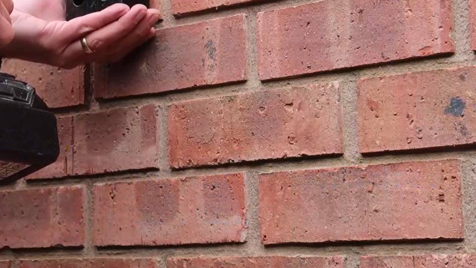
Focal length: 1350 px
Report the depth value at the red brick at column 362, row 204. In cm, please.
Close to 119.8 cm.
